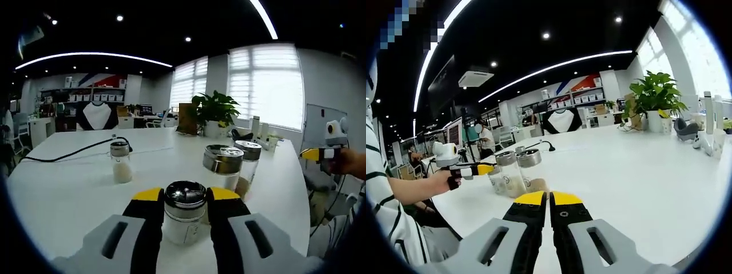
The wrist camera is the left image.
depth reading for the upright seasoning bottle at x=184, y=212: 0.3 feet
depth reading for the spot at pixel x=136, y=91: 15.0 feet
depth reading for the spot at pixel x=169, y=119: 10.3 feet
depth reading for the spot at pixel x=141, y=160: 1.2 feet
